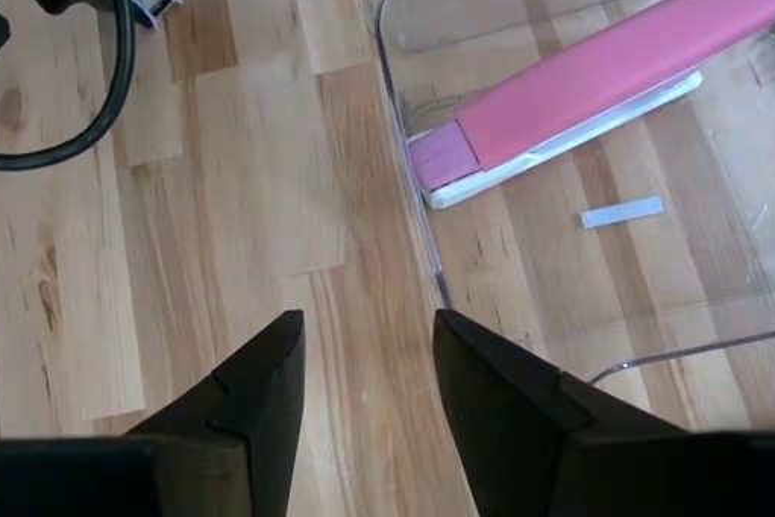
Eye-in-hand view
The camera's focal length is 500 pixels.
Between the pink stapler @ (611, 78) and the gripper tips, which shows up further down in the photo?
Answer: the gripper tips
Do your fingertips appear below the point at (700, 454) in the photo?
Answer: no
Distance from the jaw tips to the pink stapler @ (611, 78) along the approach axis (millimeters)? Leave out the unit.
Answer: 128
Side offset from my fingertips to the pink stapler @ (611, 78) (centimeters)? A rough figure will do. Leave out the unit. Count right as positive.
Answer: +11
